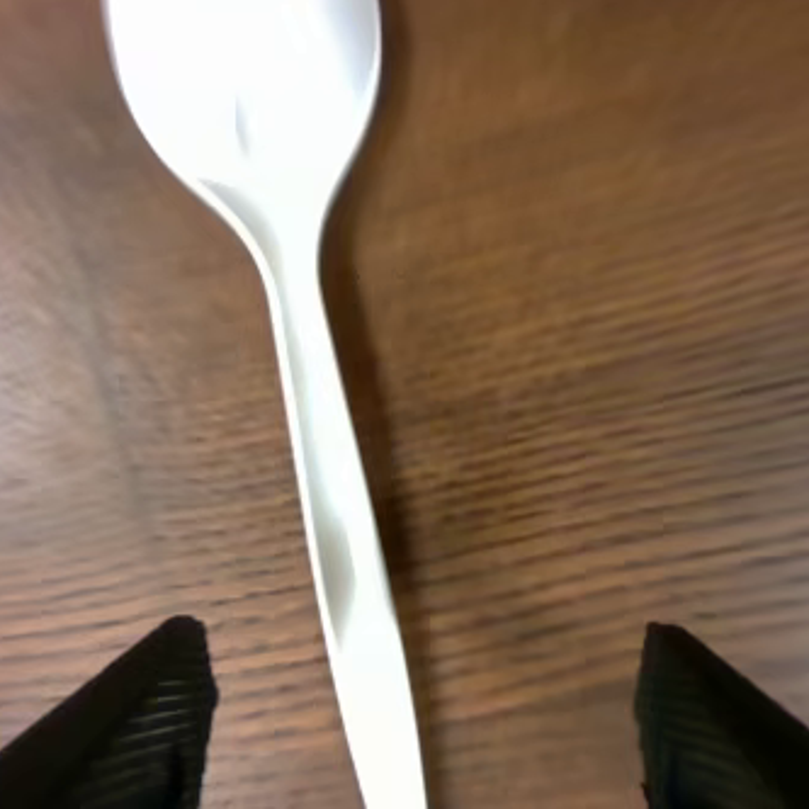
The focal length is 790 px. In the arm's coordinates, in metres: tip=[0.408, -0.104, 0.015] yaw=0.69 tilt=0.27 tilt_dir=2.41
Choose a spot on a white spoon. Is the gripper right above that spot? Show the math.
White spoon: at (244, 15)
Going straight down, the gripper lands at: (430, 562)
Gap right in the image: about -0.025 m
Gap up in the image: about 0.078 m
Image right, in the arm's axes = (cos(yaw), sin(yaw)) = (cos(0.69), sin(0.69)) = (0.771, 0.637)
Image up, in the arm's axes = (-sin(yaw), cos(yaw)) = (-0.637, 0.771)
Move = gap right * image right + gap up * image up = -0.025 * (0.771, 0.637) + 0.078 * (-0.637, 0.771) = (-0.069, 0.044) m
Target = tip + move = (0.408, -0.104) + (-0.069, 0.044) = (0.339, -0.060) m
Distance to move = sqrt((-0.069)^2 + 0.044^2) = 0.082 m
Lined up (within 0.02 m)? 0.082 >= 0.02, so no
